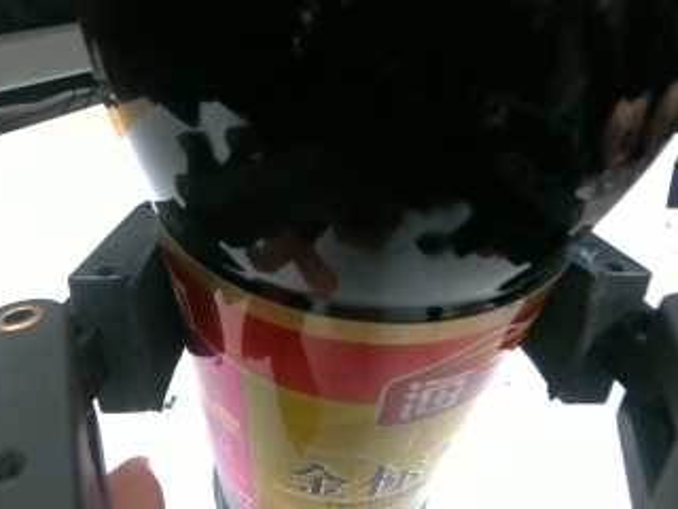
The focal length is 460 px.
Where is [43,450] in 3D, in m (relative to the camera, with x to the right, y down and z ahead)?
(-0.034, 0.023, 0.051)

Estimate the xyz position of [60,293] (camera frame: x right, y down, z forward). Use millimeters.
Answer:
(-161, 23, 256)

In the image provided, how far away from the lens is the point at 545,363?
3.74 inches

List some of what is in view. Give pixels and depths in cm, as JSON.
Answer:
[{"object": "bottle", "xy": [342, 350], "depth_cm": 6.8}]

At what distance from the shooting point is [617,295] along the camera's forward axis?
0.083 metres

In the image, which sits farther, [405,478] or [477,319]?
[405,478]

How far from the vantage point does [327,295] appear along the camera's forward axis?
0.062 m

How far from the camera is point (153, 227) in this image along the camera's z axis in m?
0.093

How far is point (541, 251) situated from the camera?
6.3 cm

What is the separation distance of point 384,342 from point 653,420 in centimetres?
4.8

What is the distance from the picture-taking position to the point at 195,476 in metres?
0.204

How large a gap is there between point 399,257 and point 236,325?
2.9 centimetres

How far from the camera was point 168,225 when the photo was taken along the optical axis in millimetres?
67

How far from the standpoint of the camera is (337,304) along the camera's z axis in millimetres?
63

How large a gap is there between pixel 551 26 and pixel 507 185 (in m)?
0.016

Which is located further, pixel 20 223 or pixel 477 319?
pixel 20 223

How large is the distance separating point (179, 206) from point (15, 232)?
291 mm

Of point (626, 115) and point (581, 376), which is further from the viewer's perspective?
point (581, 376)
